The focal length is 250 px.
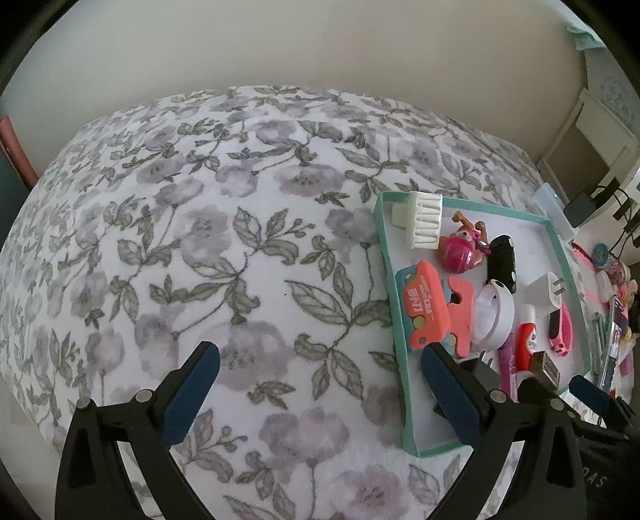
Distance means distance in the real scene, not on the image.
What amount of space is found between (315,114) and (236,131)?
125mm

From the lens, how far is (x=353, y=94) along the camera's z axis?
37.3cm

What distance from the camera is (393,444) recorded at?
15.2 cm

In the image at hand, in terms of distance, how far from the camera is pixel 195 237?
0.724ft

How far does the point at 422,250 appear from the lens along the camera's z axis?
22.6 centimetres

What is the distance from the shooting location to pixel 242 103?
345 millimetres

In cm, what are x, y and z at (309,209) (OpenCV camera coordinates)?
(-1.0, -6.6, 24.2)

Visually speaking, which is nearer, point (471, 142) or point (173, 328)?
point (173, 328)

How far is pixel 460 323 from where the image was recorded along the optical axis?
0.572ft

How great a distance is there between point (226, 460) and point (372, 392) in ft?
0.419

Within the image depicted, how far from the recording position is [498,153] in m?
0.342

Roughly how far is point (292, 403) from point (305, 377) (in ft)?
0.073

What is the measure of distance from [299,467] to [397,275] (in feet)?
0.559

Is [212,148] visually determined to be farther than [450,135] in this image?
No

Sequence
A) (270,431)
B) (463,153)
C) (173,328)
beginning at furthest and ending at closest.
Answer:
(463,153)
(173,328)
(270,431)

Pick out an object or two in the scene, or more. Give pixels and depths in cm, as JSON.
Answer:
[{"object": "floral bedspread", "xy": [200, 240], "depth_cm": 21.9}]

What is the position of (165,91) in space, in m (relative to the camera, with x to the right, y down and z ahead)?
(-0.378, -0.451, 0.384)

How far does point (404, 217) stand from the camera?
22.8cm
